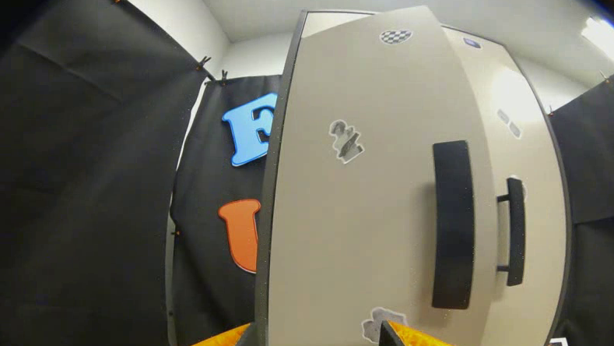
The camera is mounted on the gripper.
Checking: how far is pixel 288,274 from my camera right now in centimeters?
Answer: about 26.1 cm
Check: pixel 259,192 nearer than 40 cm to camera? True or false?
Answer: false
What's the distance from my viewpoint to pixel 167,209 in centimeters?
Answer: about 84.0 cm
Pixel 226,157: more than 45 cm from the lens or not? True or false?
Answer: true
Which is closer to where the photo was taken from, pixel 327,311 or pixel 193,185?
Answer: pixel 327,311
Give me the range from the camera to pixel 512,94. Give it in centimeters.
Answer: about 30.3 cm
Distance, pixel 512,94 to pixel 193,185 in centimeters?
Answer: about 104.0 cm
Measure pixel 259,192 to pixel 167,209, straight line. Give it in centimeters.
Answer: about 37.2 cm
